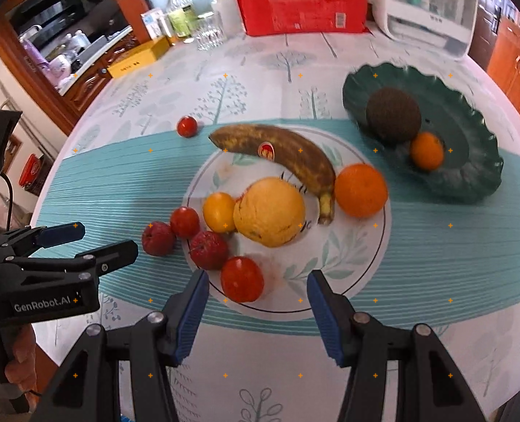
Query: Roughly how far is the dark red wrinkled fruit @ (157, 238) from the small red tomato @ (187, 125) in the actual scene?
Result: 15cm
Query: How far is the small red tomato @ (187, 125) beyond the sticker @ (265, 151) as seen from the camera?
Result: 4cm
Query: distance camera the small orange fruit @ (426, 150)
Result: 16cm
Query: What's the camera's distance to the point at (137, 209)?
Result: 23cm
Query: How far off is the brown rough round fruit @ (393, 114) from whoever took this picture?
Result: 17cm
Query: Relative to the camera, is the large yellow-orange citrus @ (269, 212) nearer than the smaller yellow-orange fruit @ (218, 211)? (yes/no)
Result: yes
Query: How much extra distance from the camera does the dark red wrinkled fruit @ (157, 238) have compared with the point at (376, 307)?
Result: 3cm
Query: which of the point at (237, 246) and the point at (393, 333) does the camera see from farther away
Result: the point at (237, 246)
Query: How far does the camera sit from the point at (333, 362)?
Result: 14cm
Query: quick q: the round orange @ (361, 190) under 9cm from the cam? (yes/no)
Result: no
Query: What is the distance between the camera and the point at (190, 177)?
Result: 24cm
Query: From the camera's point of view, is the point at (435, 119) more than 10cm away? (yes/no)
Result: yes
